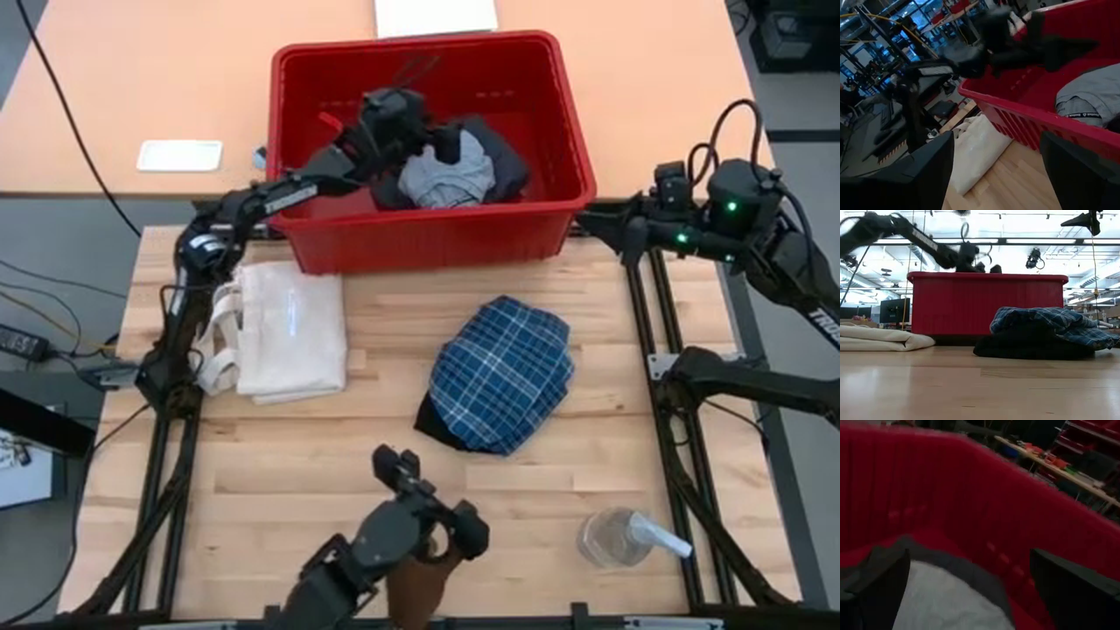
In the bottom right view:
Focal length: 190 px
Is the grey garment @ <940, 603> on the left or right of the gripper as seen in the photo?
Left.
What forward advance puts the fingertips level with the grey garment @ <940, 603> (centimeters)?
6.2 centimeters.
